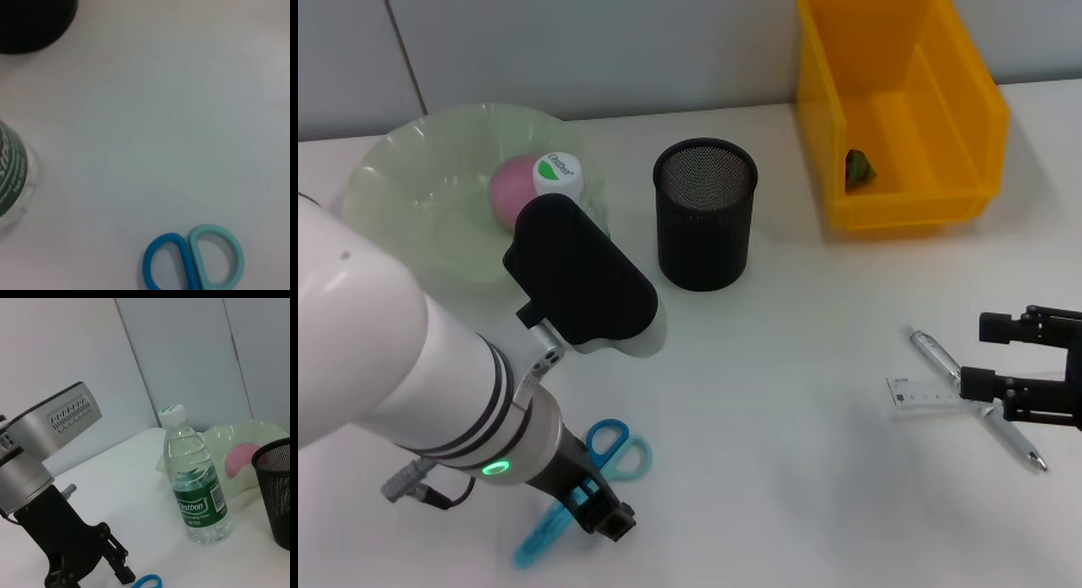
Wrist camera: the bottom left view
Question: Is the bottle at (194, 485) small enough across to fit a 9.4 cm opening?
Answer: Yes

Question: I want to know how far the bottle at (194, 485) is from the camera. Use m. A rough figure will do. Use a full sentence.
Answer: The bottle at (194, 485) appears at a camera distance of 0.44 m.

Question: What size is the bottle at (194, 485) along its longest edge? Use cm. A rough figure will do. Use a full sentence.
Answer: Along its longest axis, the bottle at (194, 485) measures 18 cm.

